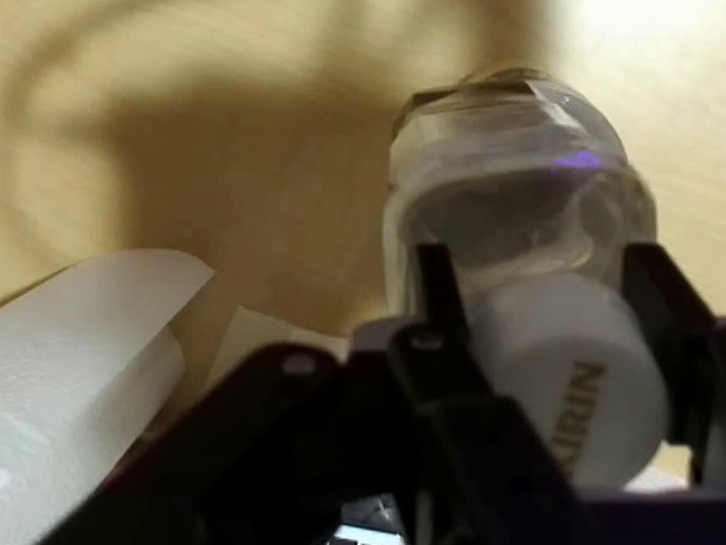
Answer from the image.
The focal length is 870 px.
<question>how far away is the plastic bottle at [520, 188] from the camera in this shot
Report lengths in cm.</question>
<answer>The depth of the plastic bottle at [520, 188] is 17.3 cm.</answer>
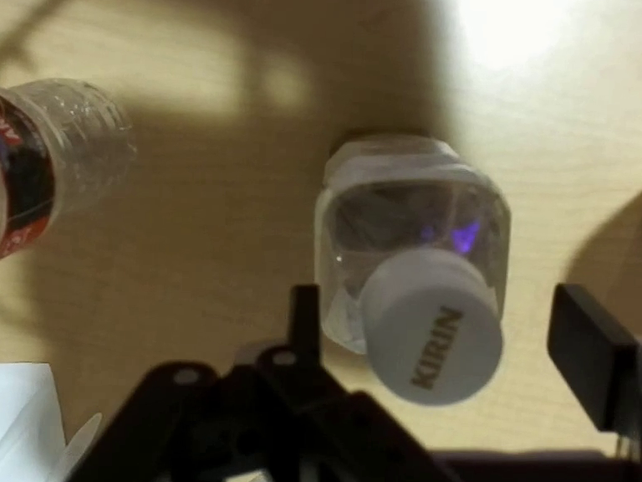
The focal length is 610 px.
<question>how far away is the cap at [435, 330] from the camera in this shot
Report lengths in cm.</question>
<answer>The depth of the cap at [435, 330] is 13.6 cm.</answer>
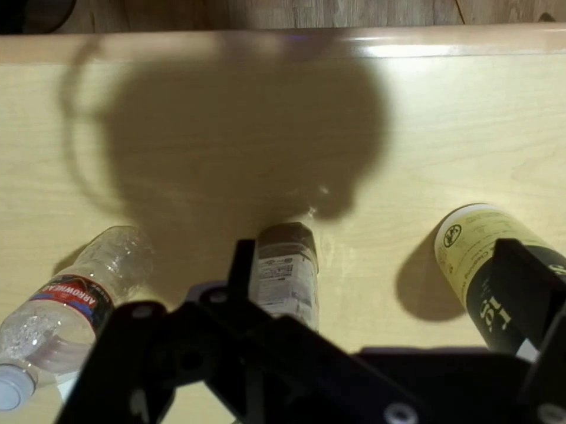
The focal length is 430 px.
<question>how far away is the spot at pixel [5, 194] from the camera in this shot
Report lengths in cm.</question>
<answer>The depth of the spot at pixel [5, 194] is 44.1 cm.</answer>
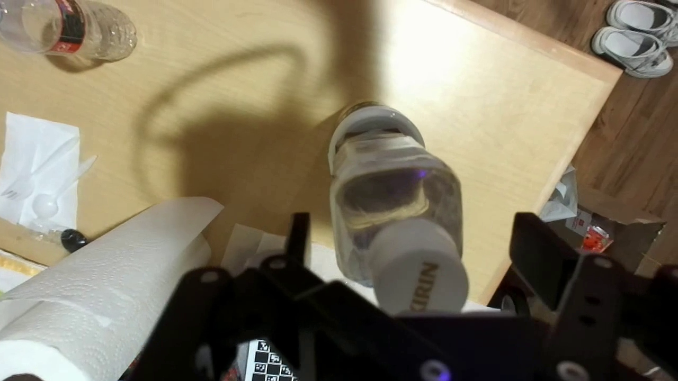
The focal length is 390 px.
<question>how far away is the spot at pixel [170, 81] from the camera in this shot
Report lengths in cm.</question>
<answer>The depth of the spot at pixel [170, 81] is 52.2 cm.</answer>
